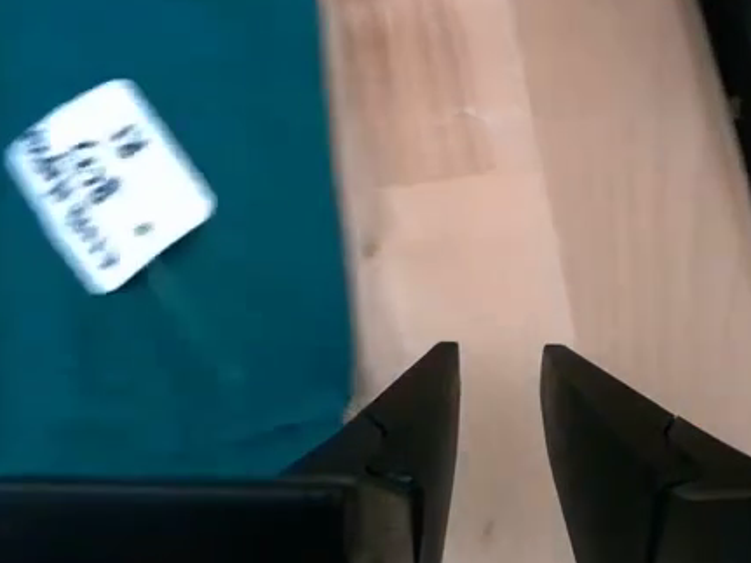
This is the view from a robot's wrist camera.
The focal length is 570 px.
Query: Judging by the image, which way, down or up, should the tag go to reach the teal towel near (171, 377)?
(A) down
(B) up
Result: (A) down
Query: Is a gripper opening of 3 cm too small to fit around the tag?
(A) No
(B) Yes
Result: (B) Yes
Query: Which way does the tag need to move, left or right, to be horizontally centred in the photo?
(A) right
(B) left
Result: (A) right
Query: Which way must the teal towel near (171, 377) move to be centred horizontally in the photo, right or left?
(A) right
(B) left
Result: (A) right
